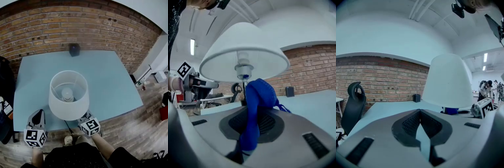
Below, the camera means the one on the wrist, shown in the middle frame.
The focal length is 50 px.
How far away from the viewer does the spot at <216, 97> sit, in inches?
The spot at <216, 97> sits about 40.5 in away.
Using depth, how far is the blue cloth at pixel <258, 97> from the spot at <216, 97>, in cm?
Roughly 129.8 cm.
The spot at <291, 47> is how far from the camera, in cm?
Its depth is about 50.2 cm.
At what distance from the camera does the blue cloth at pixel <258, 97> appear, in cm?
10.0 cm from the camera.
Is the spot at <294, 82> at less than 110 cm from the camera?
Yes
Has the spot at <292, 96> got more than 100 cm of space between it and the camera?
No
